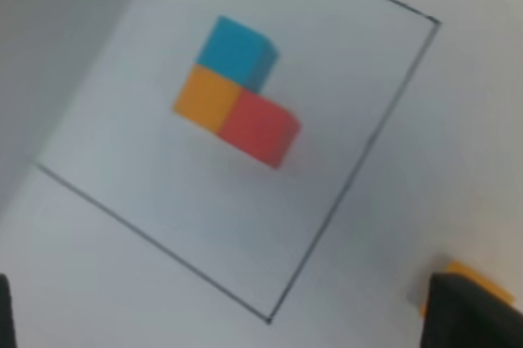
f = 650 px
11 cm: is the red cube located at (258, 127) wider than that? No.
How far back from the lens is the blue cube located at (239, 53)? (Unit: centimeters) Roughly 46.1 cm.
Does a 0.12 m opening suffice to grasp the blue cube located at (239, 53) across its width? Yes.
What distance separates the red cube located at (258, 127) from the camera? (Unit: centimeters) Roughly 45.0 cm.
